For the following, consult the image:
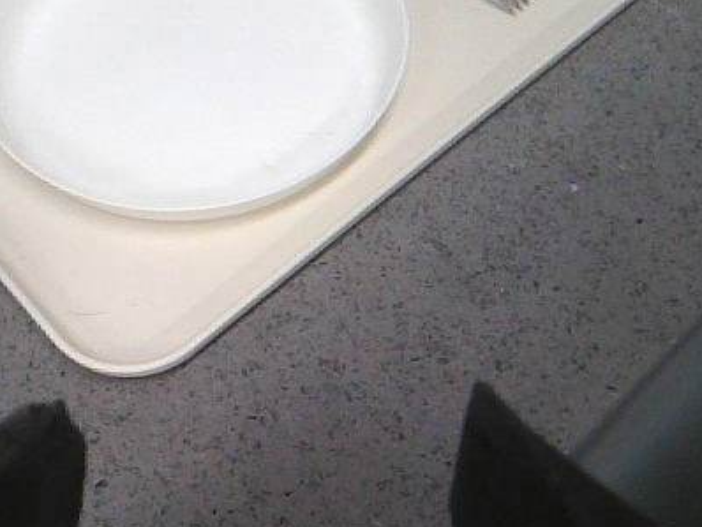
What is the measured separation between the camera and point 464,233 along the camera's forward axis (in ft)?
1.114

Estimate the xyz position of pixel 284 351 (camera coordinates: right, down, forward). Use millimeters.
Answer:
(-24, 32, 310)

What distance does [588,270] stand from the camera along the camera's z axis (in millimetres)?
334

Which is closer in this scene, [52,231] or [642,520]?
[642,520]

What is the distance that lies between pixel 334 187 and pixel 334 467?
4.46 inches

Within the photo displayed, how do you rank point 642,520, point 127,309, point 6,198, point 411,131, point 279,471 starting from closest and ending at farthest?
point 642,520 → point 279,471 → point 127,309 → point 6,198 → point 411,131

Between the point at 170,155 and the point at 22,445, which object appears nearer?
the point at 22,445

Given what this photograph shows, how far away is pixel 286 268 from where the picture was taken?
1.047 ft

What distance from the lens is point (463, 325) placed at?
32.0 cm

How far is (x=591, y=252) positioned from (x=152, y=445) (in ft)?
0.583

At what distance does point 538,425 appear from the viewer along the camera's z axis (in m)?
0.302

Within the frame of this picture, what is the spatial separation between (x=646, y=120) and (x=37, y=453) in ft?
1.066

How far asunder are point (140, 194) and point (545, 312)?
160 mm

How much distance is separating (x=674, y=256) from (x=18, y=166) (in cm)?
25.9

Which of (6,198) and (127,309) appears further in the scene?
(6,198)

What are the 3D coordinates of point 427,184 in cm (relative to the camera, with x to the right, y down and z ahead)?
(3.0, -3.2, 35.1)

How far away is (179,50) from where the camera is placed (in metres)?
0.376

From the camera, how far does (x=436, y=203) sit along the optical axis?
0.346 m

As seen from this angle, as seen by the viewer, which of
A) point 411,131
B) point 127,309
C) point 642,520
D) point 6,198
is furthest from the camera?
point 411,131

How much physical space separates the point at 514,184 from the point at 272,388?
0.129 metres

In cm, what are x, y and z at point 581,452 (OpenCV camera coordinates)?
(7.6, 6.3, 29.9)

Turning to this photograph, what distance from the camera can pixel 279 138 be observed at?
353mm

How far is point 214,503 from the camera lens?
0.923 feet
